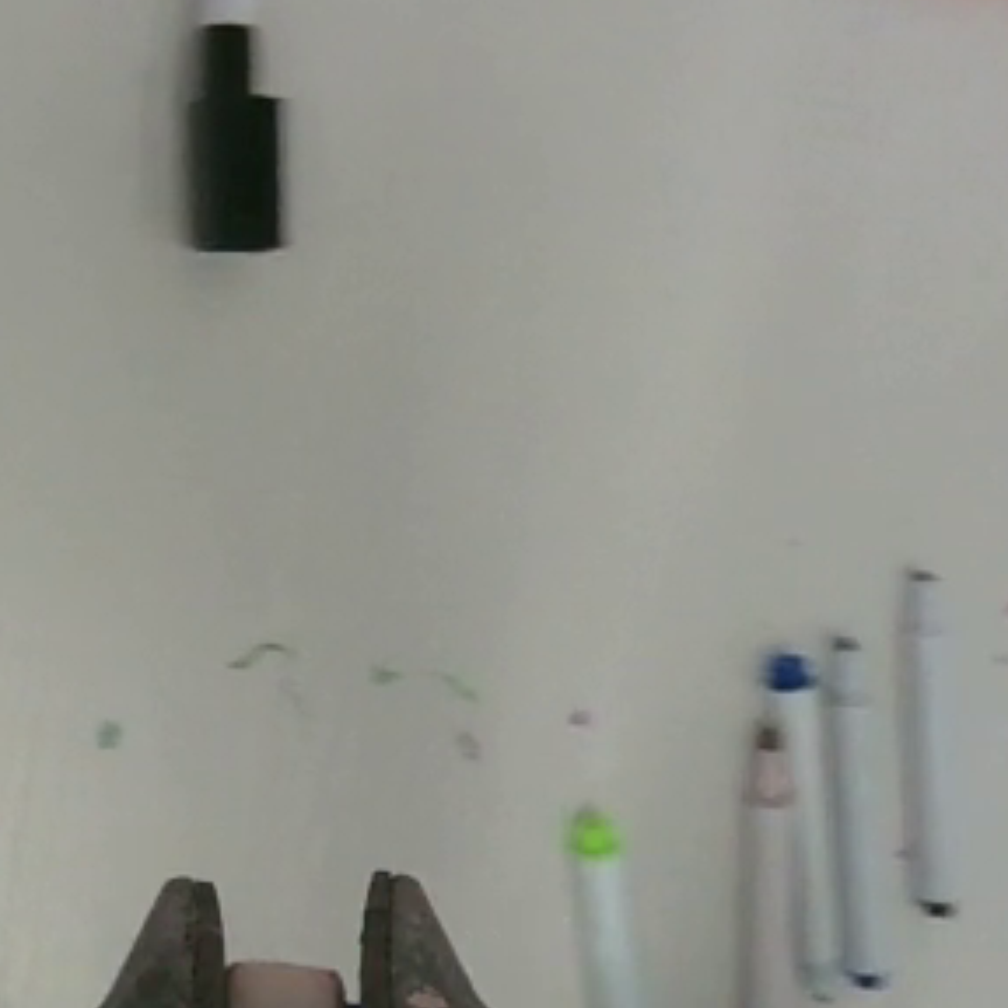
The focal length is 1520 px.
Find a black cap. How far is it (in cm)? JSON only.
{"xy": [229, 127], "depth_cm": 23.2}
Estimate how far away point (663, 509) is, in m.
0.30
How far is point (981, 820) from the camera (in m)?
0.37
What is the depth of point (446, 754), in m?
0.29
